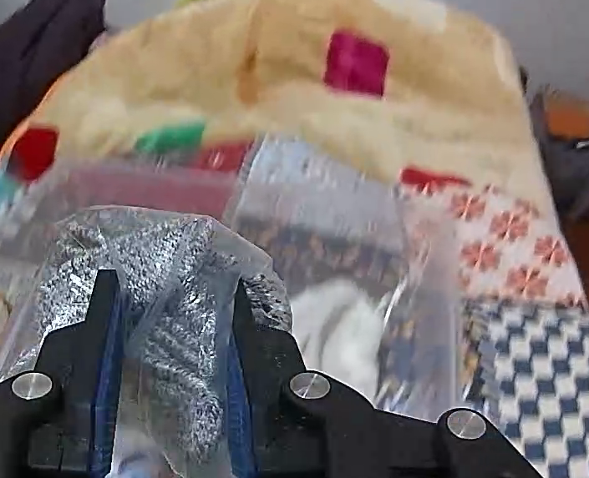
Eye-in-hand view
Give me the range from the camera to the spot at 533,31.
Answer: It's 137.7 cm away.
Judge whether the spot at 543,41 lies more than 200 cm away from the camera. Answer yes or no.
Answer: no
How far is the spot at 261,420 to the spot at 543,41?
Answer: Around 164.9 cm.
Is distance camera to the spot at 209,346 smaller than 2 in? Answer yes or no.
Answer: no
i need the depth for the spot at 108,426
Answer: That's 7.8 cm.
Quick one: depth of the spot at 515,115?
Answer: Somewhere near 67.2 cm.
